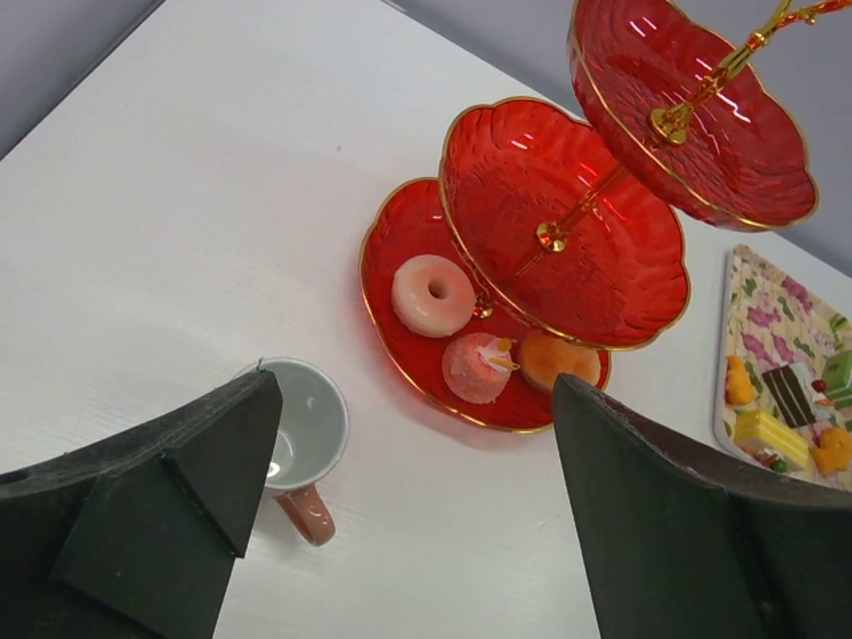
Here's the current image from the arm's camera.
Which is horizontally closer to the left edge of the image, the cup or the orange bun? The cup
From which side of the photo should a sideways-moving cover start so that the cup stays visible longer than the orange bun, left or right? Right
